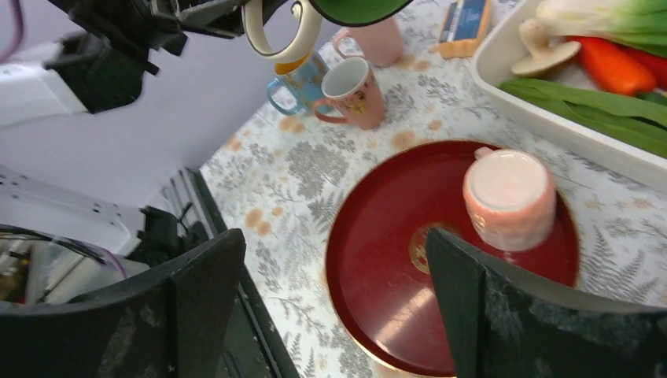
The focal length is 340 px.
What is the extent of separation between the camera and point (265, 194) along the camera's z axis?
0.645m

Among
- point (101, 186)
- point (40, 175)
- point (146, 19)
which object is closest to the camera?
point (146, 19)

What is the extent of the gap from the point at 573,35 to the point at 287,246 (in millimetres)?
501

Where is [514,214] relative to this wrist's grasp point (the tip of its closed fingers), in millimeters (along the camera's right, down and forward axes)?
(171, 2, 175)

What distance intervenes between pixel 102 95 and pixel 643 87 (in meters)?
0.573

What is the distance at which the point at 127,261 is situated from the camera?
1.786 feet

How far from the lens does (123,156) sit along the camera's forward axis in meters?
0.771

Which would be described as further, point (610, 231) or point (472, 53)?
point (472, 53)

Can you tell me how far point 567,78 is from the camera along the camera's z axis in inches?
17.59

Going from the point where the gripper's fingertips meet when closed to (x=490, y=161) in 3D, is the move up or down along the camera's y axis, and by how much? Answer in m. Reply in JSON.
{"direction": "up", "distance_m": 0.052}

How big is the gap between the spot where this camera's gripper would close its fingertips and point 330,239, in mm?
348

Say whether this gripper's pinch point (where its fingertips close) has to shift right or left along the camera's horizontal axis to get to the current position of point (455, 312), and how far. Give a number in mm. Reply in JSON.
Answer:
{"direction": "right", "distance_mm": 41}

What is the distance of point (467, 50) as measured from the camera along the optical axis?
54.9 cm

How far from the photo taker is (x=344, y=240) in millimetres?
503

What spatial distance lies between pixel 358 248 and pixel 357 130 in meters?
0.225

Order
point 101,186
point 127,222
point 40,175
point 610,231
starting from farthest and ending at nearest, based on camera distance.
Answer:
point 101,186 > point 40,175 > point 127,222 > point 610,231

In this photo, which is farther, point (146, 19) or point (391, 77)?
point (391, 77)

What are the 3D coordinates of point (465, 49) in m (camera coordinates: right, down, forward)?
(0.208, -0.232, 0.547)

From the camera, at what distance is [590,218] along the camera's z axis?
36.8 centimetres

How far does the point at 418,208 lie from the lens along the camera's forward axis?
0.471 metres

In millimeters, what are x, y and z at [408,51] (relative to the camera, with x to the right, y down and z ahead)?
(136, -267, 641)

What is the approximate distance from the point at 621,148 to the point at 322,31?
2.316 feet

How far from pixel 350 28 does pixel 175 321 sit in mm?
591

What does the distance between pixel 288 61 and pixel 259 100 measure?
2.207 feet

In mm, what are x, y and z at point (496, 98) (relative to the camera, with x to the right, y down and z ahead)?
(201, -118, 426)

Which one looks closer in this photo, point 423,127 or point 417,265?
point 417,265

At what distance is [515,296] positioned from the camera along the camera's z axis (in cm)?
7.5
